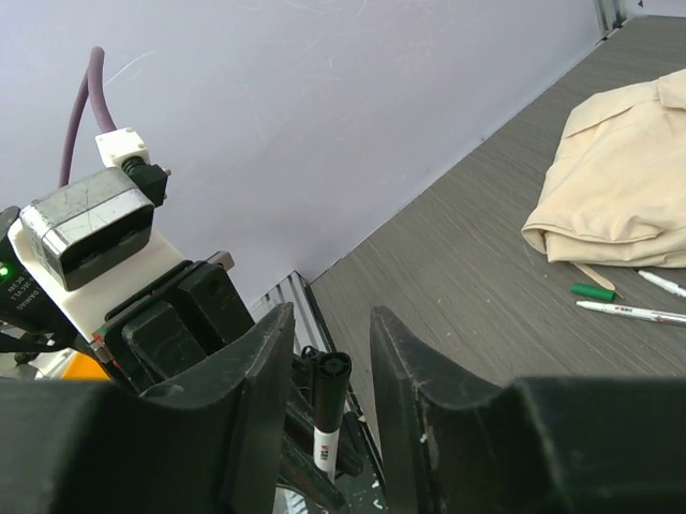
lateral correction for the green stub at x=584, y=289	27.3 centimetres right
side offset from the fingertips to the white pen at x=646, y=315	30.5 centimetres right
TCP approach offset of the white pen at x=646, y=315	13.9 centimetres
